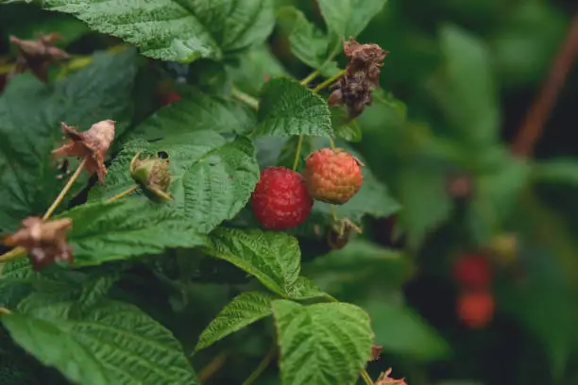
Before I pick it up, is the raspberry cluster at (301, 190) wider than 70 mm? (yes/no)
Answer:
No.
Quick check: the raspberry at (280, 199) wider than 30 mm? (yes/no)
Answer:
No.
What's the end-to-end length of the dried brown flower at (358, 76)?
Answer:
About 21 mm.
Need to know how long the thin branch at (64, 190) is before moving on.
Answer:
About 20 mm.
